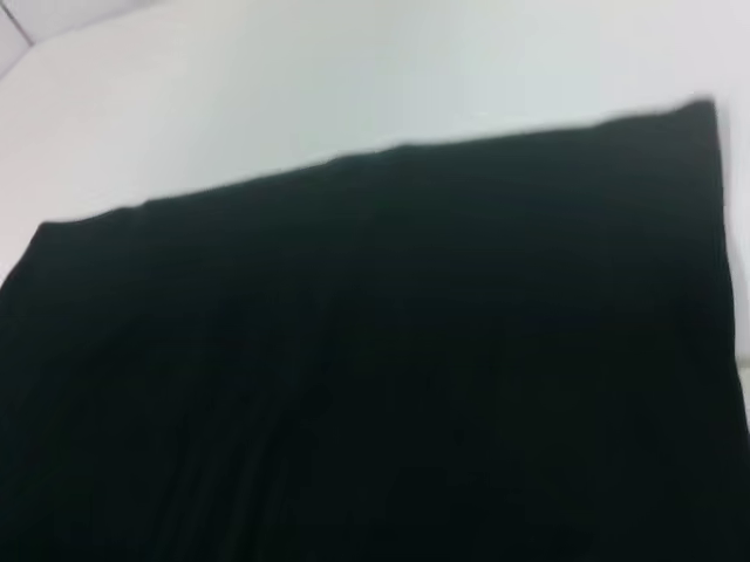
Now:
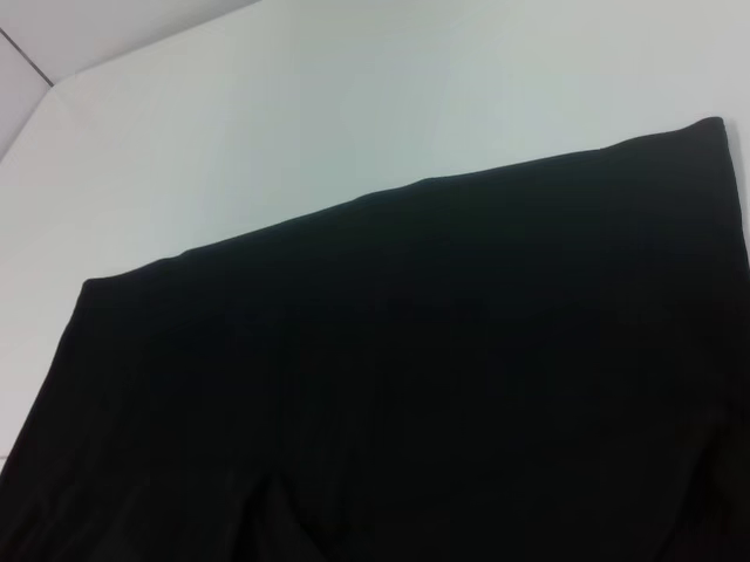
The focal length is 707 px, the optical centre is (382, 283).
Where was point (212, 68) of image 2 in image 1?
[198, 37]
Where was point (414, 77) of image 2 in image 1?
[402, 54]
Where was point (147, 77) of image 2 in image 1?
[130, 42]
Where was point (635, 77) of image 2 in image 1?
[627, 63]
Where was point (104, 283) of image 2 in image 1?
[58, 228]
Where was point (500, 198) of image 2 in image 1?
[479, 166]
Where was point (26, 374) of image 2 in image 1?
out of view
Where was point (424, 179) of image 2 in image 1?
[400, 142]
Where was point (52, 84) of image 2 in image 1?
[32, 44]
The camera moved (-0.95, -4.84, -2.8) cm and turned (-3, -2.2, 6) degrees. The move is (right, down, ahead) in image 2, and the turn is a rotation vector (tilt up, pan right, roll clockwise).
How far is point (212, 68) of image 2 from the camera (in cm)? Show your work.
Same point in image 1: (198, 37)
Lens distortion: small
Corrected for the turn = (198, 37) rotated by (3, 2.2, -6) degrees = (197, 17)
Parallax in y = 17 - 68 = -51 px
Pixels from centre = 17 - 283 = -266 px
Depth = (focal length * move down - pixels from centre * move ahead) / parallax = (707 * (-4.84) - (-266) * (-2.8)) / (-51) = (-3421.88 - 744.8) / (-51) = -4166.68 / (-51) = 81.7 cm
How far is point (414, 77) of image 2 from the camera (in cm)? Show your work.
Same point in image 1: (402, 54)
Lens distortion: small
Corrected for the turn = (402, 54) rotated by (3, 2.2, -6) degrees = (403, 10)
Parallax in y = 10 - 77 = -67 px
Pixels from centre = 10 - 283 = -273 px
Depth = (focal length * move down - pixels from centre * move ahead) / parallax = (707 * (-4.84) - (-273) * (-2.8)) / (-67) = (-3421.88 - 764.4) / (-67) = -4186.28 / (-67) = 62.5 cm
